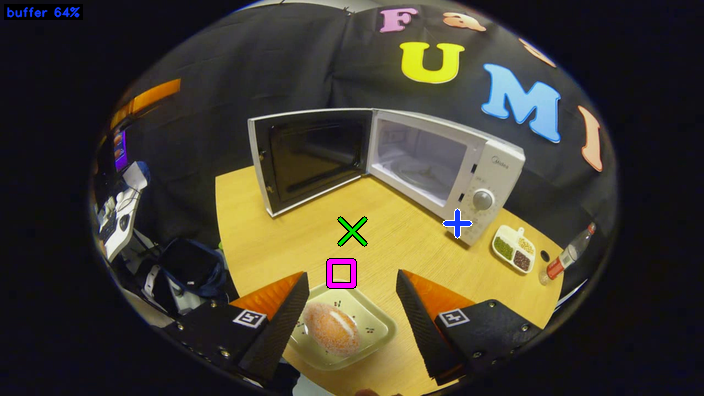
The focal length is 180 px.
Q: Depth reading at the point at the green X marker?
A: About 14.1 in
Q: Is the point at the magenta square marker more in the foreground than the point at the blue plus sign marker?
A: Yes
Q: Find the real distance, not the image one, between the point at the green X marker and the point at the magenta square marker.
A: About 4.3 in
